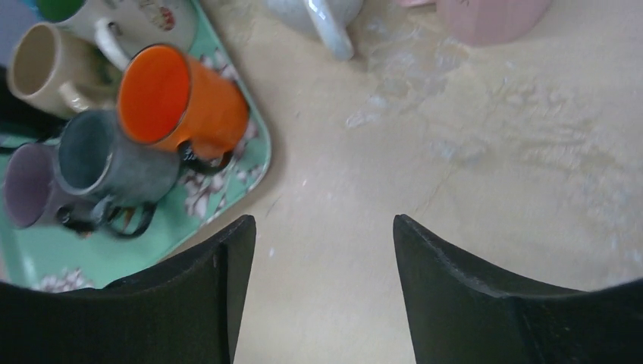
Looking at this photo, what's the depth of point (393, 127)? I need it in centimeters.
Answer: 28.7 cm
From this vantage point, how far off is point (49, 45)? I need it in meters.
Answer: 0.361 m
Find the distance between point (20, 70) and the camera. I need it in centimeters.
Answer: 36.0 cm
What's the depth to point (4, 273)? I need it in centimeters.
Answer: 48.7 cm
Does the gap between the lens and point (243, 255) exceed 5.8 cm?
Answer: Yes
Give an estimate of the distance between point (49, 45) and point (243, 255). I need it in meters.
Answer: 0.405 m
